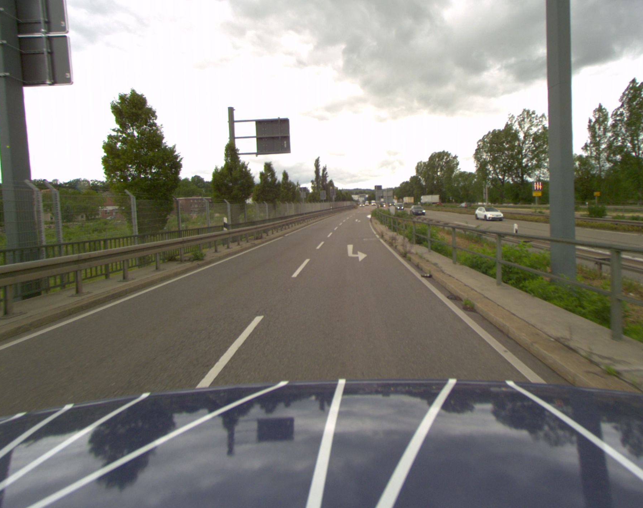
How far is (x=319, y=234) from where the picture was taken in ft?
74.8

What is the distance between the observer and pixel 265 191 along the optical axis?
27.0 m

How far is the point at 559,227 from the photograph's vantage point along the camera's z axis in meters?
6.14

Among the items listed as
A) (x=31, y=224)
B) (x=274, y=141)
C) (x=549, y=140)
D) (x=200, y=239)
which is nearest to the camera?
(x=549, y=140)

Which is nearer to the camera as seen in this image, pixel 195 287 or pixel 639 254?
pixel 195 287

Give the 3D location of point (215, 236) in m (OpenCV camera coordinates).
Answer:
(-4.08, -0.75, 13.08)

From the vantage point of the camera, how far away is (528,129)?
235ft

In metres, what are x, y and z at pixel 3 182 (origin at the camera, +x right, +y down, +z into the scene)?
(-6.22, -1.42, 6.72)

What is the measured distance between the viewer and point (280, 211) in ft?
91.8

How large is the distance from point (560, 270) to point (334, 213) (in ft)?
175

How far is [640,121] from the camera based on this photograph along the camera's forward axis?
41.8m

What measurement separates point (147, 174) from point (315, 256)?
20.5 ft

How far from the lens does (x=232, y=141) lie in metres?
22.4

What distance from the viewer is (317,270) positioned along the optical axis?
32.0ft

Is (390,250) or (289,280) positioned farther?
(390,250)

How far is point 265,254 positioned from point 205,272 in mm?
4040

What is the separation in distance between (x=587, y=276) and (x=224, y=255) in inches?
482

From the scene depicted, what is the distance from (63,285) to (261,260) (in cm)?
605

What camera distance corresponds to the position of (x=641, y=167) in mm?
46275

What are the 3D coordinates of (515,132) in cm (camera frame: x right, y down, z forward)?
(4537, -2827, 7074)

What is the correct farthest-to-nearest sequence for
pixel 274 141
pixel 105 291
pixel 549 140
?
pixel 274 141 → pixel 105 291 → pixel 549 140

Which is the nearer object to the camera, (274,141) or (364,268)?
(364,268)

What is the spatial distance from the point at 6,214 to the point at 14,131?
5.71ft
